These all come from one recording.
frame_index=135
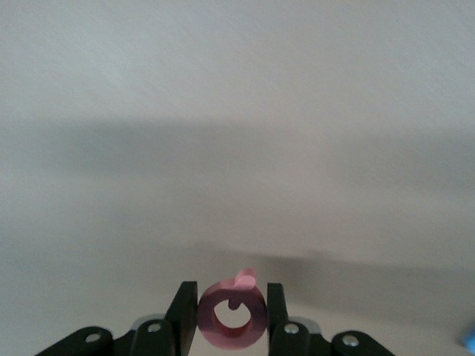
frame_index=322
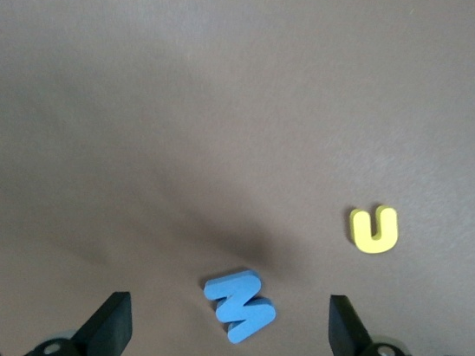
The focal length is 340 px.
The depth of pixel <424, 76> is 17.2 centimeters.
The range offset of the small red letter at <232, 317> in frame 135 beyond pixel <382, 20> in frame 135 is 5.5 centimeters.
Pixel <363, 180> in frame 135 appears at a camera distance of 18.0 centimeters.
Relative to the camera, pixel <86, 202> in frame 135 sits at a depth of 22.2 centimeters.
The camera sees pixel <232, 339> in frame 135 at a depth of 14.5 centimeters.
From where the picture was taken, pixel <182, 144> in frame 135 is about 19.8 centimeters away.
